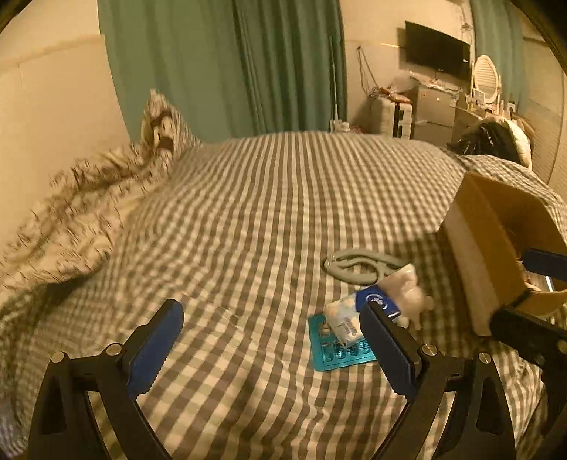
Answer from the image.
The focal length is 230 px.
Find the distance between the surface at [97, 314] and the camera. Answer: approximately 24.3 centimetres
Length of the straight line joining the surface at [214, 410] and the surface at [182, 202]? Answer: approximately 31.9 centimetres
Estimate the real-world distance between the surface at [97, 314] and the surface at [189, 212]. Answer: approximately 22.9 centimetres
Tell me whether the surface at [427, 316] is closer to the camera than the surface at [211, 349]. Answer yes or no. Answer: no
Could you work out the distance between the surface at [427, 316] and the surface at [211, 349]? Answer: approximately 24.1 centimetres
